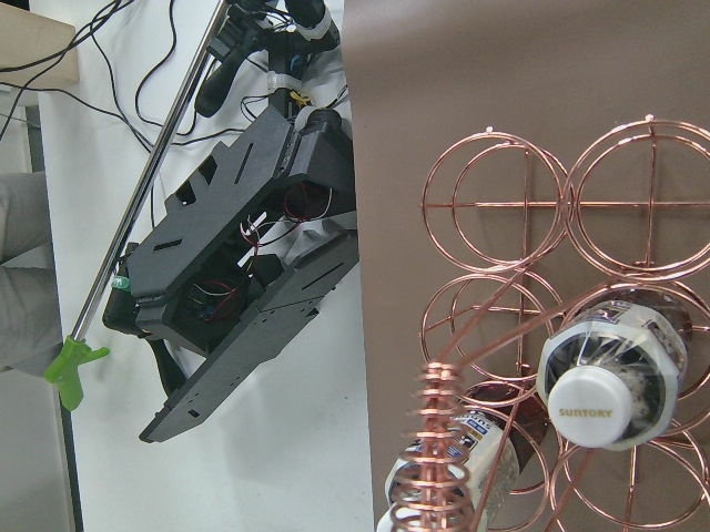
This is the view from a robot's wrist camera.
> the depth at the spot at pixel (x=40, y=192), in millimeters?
The depth is 1125mm.
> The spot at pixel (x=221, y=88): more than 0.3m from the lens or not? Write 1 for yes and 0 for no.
1
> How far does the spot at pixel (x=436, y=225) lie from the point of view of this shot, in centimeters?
It's 45.2cm away.
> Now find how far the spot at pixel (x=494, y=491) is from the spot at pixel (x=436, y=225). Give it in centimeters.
About 22.4cm apart.
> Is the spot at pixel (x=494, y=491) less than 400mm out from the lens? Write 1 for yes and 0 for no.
1
